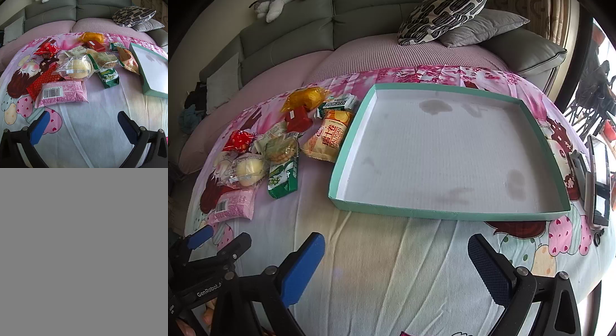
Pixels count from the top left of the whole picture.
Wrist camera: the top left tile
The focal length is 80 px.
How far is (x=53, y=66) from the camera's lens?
21.5 cm

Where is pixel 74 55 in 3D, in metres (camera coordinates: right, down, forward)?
(-0.028, -0.087, 0.228)

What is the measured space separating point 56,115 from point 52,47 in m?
0.21

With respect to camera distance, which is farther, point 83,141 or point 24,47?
point 24,47

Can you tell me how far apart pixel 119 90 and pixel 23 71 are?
0.31 metres

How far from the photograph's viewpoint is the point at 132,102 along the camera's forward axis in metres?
0.16

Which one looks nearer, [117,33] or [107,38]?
[107,38]

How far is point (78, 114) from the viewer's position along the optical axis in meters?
0.15

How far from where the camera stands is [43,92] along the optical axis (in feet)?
0.45

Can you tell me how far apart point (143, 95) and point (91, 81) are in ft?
0.48

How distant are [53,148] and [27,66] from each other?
0.27 metres

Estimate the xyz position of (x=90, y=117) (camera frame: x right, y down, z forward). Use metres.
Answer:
(0.014, 0.065, 0.146)

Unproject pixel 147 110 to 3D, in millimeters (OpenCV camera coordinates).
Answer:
(156, 62, 141)

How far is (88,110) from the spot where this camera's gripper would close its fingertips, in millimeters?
30

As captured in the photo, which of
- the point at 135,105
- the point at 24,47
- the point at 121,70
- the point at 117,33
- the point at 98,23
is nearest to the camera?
the point at 135,105

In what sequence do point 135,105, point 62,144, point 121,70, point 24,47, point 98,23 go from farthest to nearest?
point 98,23 → point 24,47 → point 121,70 → point 135,105 → point 62,144

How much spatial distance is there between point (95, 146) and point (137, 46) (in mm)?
387

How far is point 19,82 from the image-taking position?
0.19 m

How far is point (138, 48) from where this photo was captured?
0.874 feet

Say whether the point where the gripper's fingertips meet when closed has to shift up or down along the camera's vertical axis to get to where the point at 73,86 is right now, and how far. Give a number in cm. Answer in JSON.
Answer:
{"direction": "up", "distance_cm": 3.9}

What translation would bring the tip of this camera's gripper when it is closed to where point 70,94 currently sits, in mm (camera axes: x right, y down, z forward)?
(-24, -24, 14)

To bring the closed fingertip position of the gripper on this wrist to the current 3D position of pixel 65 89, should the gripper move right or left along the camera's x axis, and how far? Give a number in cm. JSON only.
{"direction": "left", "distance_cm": 3.3}

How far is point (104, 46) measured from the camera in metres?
0.24

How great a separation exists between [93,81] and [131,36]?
19.00 inches

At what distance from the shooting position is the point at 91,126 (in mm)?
136

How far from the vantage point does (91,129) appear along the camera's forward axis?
0.436 ft

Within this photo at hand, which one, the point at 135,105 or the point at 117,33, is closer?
the point at 135,105
